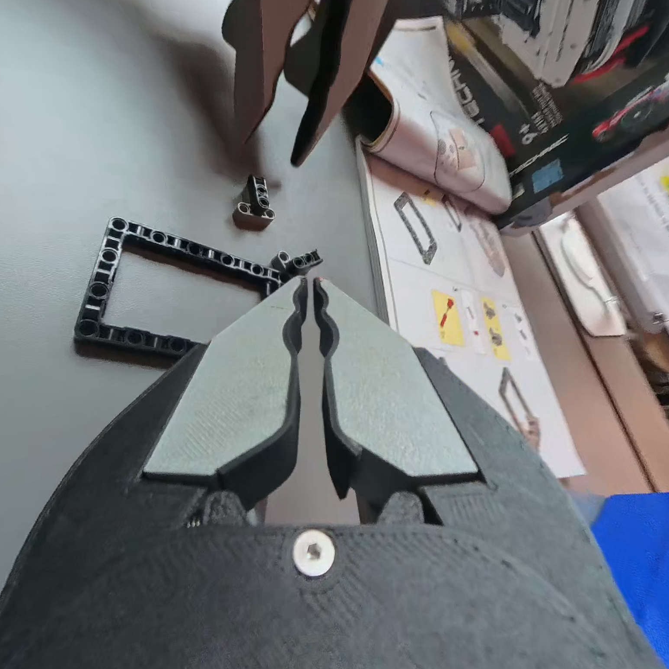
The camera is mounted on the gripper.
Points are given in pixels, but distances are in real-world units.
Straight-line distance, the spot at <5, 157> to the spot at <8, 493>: 12.6 cm.
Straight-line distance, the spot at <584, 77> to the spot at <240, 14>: 34.1 cm.
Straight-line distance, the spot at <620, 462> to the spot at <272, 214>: 42.4 cm.
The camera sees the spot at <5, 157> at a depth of 12.6 cm.
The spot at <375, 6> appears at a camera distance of 18.0 cm.
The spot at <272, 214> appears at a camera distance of 19.4 cm.
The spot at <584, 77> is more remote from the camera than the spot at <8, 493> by 22.4 cm.
